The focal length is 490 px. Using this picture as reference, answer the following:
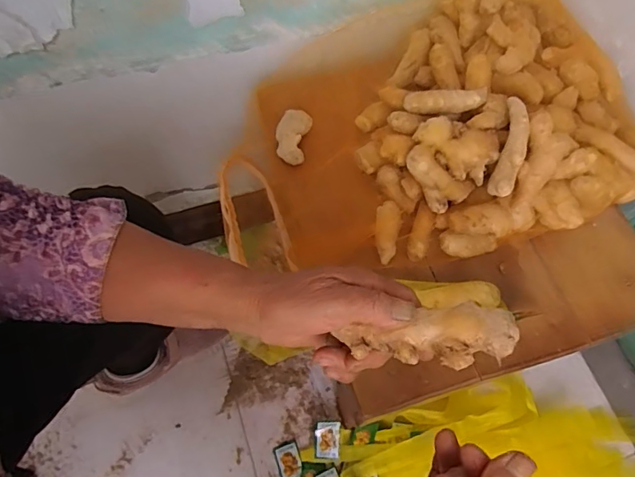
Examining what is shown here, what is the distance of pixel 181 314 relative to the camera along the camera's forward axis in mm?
358

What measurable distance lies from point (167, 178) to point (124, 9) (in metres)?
0.318

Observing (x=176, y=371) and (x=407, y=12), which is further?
(x=176, y=371)

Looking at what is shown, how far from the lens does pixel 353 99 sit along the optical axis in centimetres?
59.1

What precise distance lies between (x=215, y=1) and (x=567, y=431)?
0.843m

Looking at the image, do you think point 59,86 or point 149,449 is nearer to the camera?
point 59,86

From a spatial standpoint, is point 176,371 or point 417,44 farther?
point 176,371

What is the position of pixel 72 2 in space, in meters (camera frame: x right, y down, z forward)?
(-0.267, -0.257, 0.529)

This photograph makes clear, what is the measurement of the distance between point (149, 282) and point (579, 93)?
49.1 centimetres

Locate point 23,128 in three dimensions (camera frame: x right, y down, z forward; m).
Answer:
(-0.399, -0.149, 0.659)

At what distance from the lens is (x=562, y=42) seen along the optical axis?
57.2cm

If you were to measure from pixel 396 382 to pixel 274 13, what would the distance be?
1.530ft

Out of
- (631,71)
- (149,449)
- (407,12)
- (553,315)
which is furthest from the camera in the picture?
(149,449)

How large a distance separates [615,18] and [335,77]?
34.7 centimetres

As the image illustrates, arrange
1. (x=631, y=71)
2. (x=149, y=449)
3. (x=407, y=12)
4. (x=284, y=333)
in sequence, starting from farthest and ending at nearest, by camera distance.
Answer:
1. (x=149, y=449)
2. (x=407, y=12)
3. (x=631, y=71)
4. (x=284, y=333)

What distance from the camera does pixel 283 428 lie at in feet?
2.699

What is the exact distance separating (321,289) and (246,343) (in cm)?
61.0

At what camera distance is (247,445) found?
2.670 feet

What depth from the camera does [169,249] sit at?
0.370 m

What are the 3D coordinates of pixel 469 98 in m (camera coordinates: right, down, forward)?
(0.158, -0.147, 0.508)

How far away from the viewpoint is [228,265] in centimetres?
35.9

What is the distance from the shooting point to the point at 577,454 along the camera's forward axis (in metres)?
0.804

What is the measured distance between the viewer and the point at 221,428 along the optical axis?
824mm
